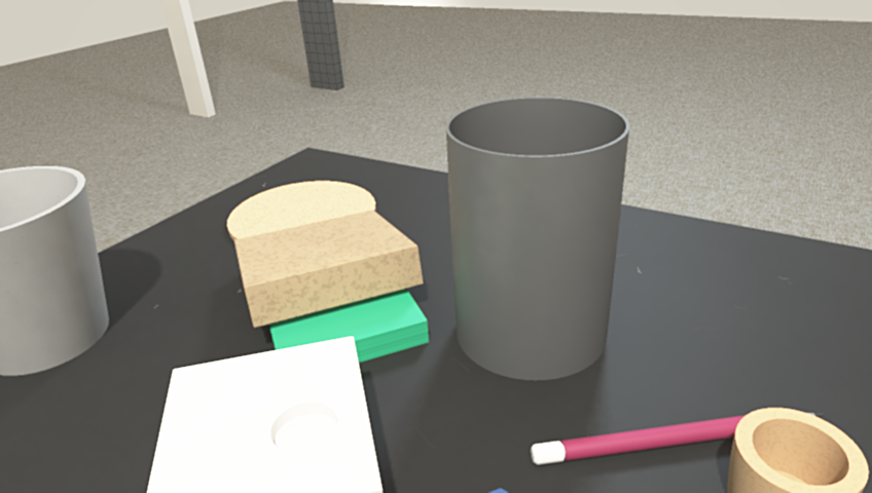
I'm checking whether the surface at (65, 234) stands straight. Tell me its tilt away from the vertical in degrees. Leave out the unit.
9
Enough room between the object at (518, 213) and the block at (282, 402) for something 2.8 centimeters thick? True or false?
true
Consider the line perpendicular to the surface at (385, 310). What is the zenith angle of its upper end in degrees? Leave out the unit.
0
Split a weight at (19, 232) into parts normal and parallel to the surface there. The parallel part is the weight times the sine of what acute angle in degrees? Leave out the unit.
81
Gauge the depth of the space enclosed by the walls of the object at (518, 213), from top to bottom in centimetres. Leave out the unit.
9.5
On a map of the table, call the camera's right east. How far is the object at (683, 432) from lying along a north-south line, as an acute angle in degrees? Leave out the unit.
85
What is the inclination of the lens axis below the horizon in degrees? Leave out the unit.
30
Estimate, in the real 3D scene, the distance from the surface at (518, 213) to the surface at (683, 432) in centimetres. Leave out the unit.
10.1
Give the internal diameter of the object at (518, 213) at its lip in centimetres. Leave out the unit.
6.9
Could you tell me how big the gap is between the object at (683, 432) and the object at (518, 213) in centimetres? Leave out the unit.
3.8
